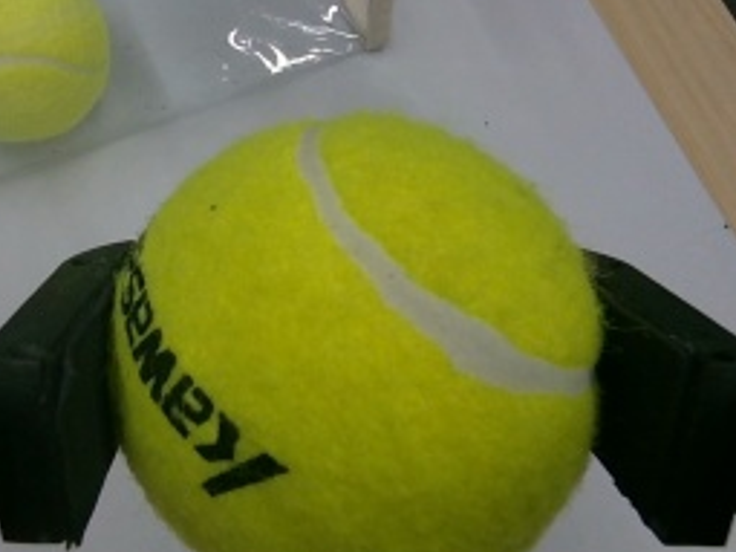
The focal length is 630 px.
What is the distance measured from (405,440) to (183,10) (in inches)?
9.97

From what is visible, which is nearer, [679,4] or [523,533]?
[523,533]

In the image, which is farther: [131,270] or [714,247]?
[714,247]

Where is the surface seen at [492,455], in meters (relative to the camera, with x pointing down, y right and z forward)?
(0.018, 0.012, 0.066)

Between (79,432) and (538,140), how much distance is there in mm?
261

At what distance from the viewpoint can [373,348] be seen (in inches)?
2.52

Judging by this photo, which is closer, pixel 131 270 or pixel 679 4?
pixel 131 270

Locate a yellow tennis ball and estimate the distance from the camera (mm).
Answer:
(356, 348), 64 mm

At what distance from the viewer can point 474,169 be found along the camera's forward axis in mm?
77

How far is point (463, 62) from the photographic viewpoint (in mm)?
292

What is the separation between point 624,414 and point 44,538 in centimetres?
7.1

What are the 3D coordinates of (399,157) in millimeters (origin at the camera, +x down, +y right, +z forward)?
(-14, 4, 74)

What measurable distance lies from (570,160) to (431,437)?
254mm

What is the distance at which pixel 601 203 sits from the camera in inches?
11.52

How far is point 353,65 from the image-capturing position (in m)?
0.277

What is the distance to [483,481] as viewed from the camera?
65 mm

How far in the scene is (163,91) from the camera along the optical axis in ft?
0.822

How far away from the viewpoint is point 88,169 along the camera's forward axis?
0.774 feet
